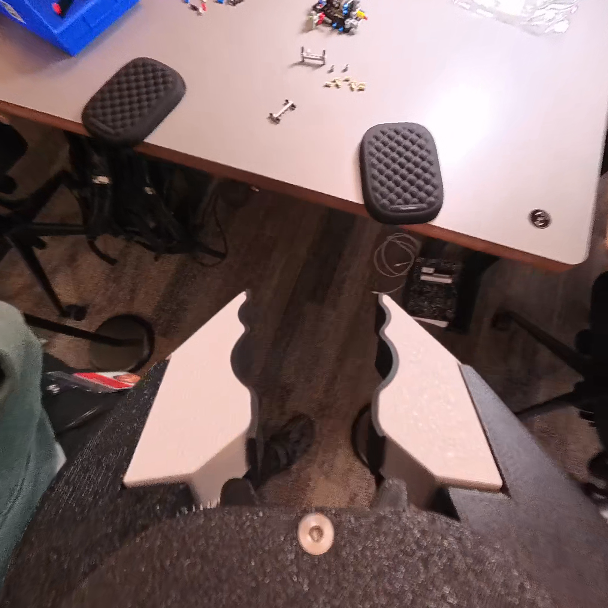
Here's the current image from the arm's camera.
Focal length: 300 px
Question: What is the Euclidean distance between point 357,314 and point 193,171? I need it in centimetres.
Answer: roughly 89.1 centimetres

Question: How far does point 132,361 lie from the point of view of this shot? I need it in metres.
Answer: 1.165 metres.

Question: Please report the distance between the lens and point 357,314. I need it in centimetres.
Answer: Somewhere near 117.9 centimetres.

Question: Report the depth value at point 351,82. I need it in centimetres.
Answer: Approximately 57.2 centimetres.

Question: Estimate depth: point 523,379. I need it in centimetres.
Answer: Somewhere near 105.7 centimetres.

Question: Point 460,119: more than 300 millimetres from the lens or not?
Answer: Yep.

